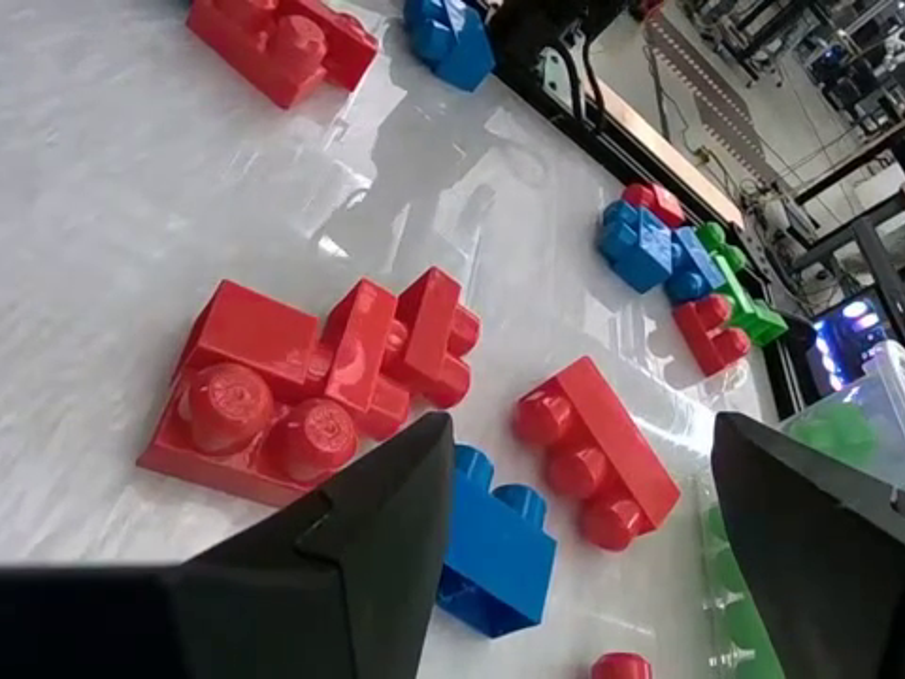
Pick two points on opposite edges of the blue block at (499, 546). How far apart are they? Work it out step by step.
True size: about 6.3 cm
Edges: (490, 638), (506, 484)
Size in the image = sqrt((506 - 490)^2 + (638 - 484)^2) = 155 px
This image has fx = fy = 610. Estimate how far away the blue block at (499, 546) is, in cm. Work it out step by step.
Distance = focal length * true size / size in the image = 610 * 6.3 / 155 = 24.8 cm
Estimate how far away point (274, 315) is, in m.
0.229
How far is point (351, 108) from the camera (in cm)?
37.3
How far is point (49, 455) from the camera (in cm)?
18.7
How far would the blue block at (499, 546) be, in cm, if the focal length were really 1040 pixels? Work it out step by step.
Distance = focal length * true size / size in the image = 1040 * 6.3 / 155 = 42.3 cm
